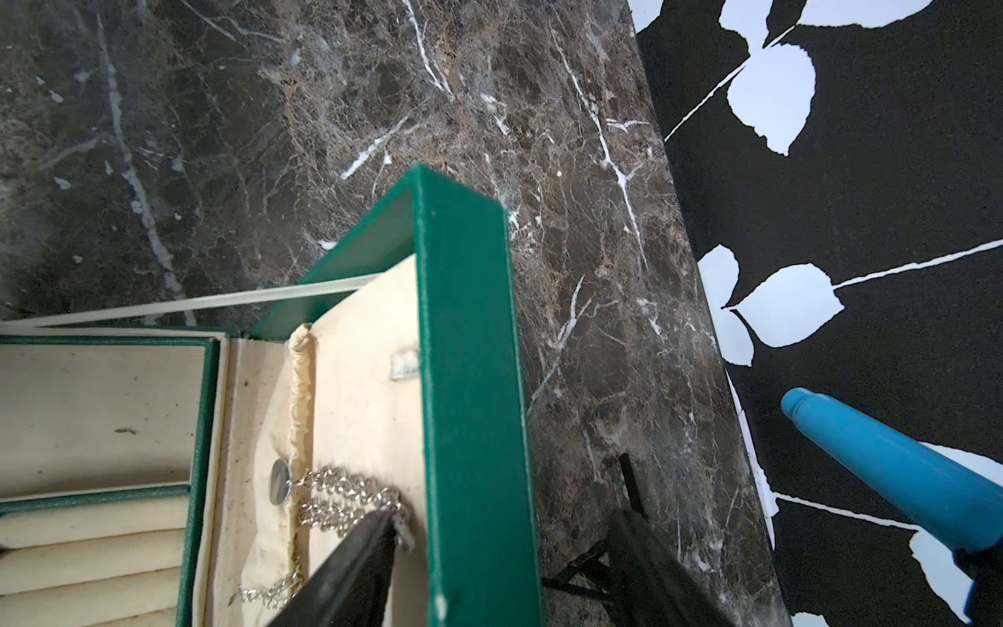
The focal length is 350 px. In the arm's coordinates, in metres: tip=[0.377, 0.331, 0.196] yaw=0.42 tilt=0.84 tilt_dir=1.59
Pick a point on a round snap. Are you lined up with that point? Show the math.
Round snap: pixel (280, 483)
Where the gripper would land if lowered straight down: (498, 522)
Offset right in the picture ≈ -0.064 m
Offset up in the picture ≈ 0.002 m
Picture right, in the arm's axes = (cos(yaw), sin(yaw)) = (cos(0.42), sin(0.42)) = (0.913, 0.408)
Picture up, in the arm's axes = (-sin(yaw), cos(yaw)) = (-0.408, 0.913)
Move = offset right × picture right + offset up × picture up = -0.064 × (0.913, 0.408) + 0.002 × (-0.408, 0.913) = (-0.059, -0.024) m
New position = tip + move = (0.377, 0.331) + (-0.059, -0.024) = (0.318, 0.307) m
Length of the move = √((-0.059)² + (-0.024)²) = 0.064 m
Lined up (within 0.02 m)? 0.064 ≥ 0.02, so no
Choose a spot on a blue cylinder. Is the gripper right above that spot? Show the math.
Blue cylinder: pixel (890, 477)
Where the gripper would land if lowered straight down: (498, 522)
Offset right in the picture ≈ 0.220 m
Offset up in the picture ≈ 0.004 m
Picture right, in the arm's axes = (cos(yaw), sin(yaw)) = (cos(0.42), sin(0.42)) = (0.913, 0.408)
Picture up, in the arm's axes = (-sin(yaw), cos(yaw)) = (-0.408, 0.913)
Move = offset right × picture right + offset up × picture up = 0.220 × (0.913, 0.408) + 0.004 × (-0.408, 0.913) = (0.199, 0.093) m
New position = tip + move = (0.377, 0.331) + (0.199, 0.093) = (0.576, 0.424) m
Length of the move = √(0.199² + 0.093²) = 0.220 m
Lined up (within 0.02 m)? 0.220 ≥ 0.02, so no
